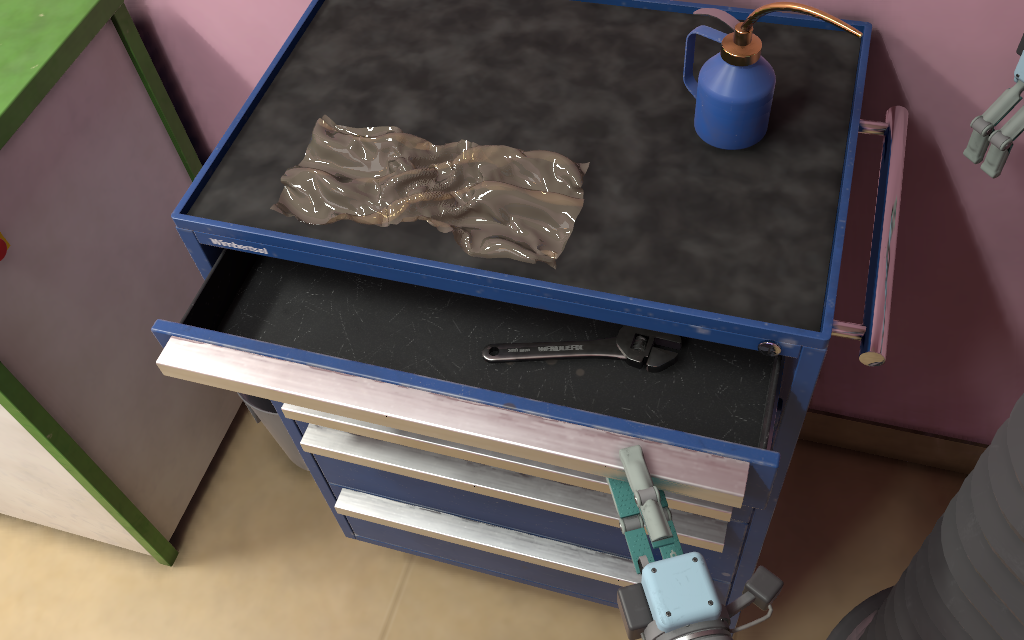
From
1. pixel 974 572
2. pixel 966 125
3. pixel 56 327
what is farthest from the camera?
pixel 56 327

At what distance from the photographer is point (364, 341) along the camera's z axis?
104.4 centimetres

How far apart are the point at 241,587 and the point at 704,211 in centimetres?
123.8

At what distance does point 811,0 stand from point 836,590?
1053mm

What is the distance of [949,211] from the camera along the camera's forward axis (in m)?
1.315

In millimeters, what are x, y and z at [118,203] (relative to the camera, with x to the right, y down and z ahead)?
(-610, -181, 1485)

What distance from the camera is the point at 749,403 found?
960mm

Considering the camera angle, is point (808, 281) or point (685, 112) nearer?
point (808, 281)

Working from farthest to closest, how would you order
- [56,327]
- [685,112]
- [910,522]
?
[910,522] > [56,327] > [685,112]

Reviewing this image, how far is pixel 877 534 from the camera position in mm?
1750

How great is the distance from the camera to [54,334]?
1402 millimetres

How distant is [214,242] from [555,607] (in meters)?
0.998

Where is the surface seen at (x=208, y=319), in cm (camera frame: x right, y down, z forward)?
(-33.4, -0.1, 105.3)

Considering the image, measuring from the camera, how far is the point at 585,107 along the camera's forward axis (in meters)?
1.076

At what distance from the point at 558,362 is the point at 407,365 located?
16.1 centimetres

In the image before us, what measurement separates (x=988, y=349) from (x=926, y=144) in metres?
0.450

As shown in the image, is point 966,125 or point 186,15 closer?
point 966,125

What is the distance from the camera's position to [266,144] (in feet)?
3.553

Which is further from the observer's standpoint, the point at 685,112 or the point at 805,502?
the point at 805,502

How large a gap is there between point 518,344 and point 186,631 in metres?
1.093

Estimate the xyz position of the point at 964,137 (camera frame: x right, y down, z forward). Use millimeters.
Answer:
(573, -231, 1211)

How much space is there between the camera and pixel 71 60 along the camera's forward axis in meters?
1.316

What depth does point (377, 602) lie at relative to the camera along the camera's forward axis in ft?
5.745
